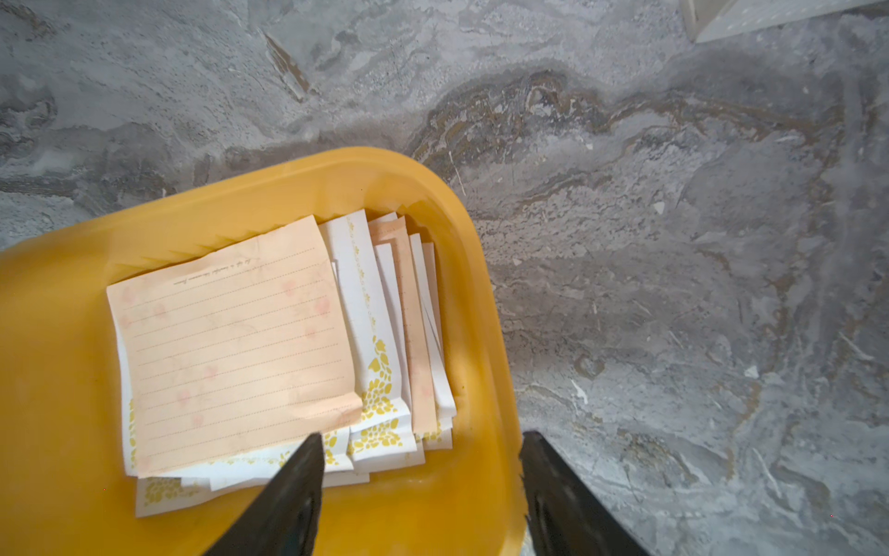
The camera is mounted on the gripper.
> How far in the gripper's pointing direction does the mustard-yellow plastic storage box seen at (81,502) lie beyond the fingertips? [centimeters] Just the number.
2.8
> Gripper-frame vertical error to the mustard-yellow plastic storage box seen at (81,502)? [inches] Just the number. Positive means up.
-3.1
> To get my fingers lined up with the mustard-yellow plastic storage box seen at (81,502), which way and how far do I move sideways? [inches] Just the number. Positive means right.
-6.9
